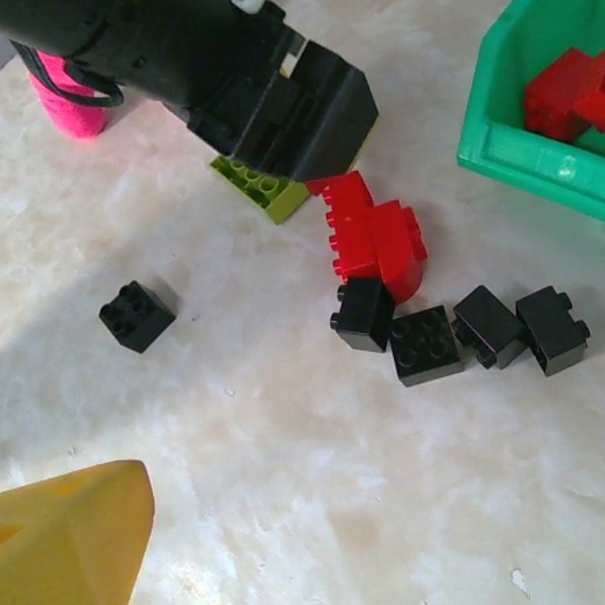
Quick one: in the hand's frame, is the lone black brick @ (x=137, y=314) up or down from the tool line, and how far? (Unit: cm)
It's 8.4cm down.

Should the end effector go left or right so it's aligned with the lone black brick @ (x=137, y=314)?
left

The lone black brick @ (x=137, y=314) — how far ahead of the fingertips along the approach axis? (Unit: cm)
About 21.5cm, forward only.

